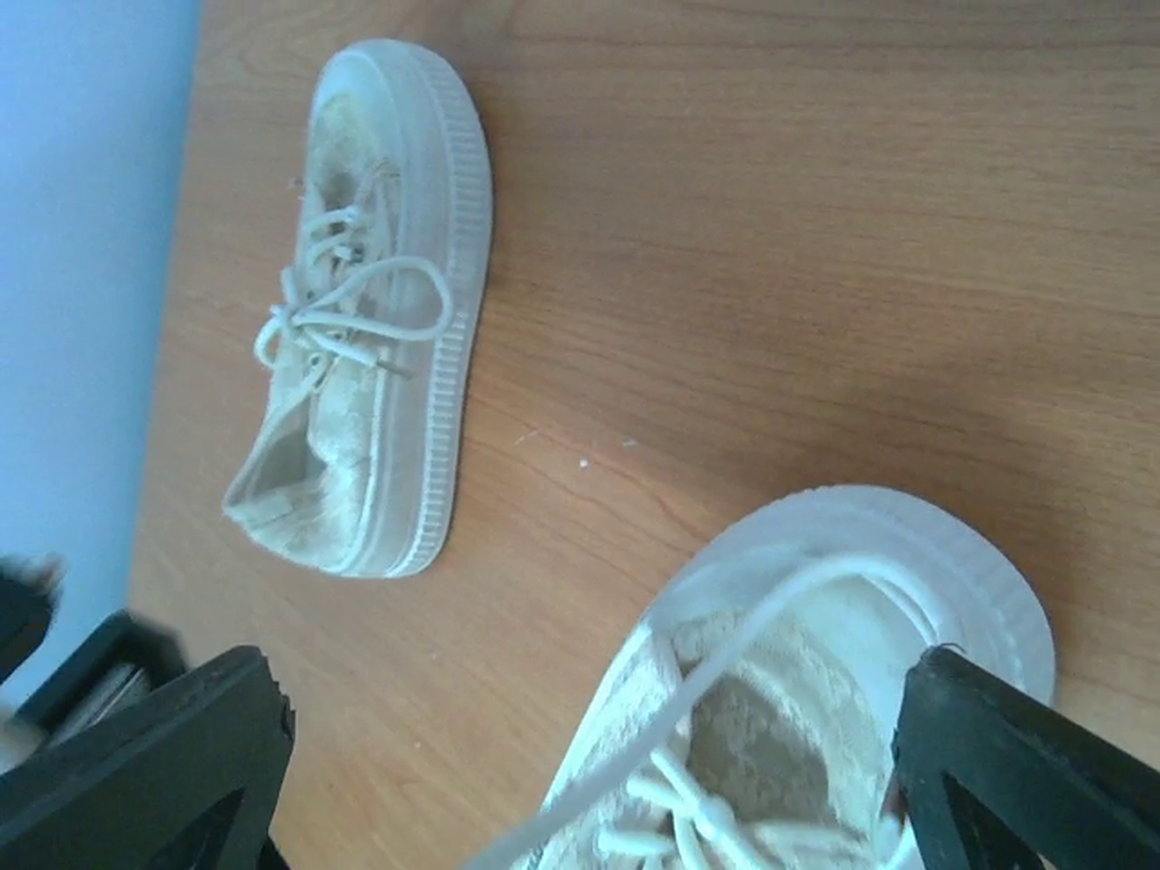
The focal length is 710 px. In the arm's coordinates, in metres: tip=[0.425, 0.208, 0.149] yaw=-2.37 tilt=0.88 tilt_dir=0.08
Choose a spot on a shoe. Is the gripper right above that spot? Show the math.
Shoe: at (345, 488)
Where the gripper would land: (851, 607)
Offset right in the picture ≈ -0.222 m
Offset up in the picture ≈ 0.022 m
Picture right, in the arm's axes = (cos(yaw), sin(yaw)) = (cos(-2.37), sin(-2.37)) = (-0.717, -0.697)
Picture up, in the arm's axes = (-sin(yaw), cos(yaw)) = (0.697, -0.717)
Move = offset right × picture right + offset up × picture up = -0.222 × (-0.717, -0.697) + 0.022 × (0.697, -0.717) = (0.175, 0.139) m
Goal = tip + move = (0.425, 0.208) + (0.175, 0.139) = (0.600, 0.347) m
Distance to move = √(0.175² + 0.139²) = 0.223 m
Lined up (within 0.02 m)? 0.223 ≥ 0.02, so no
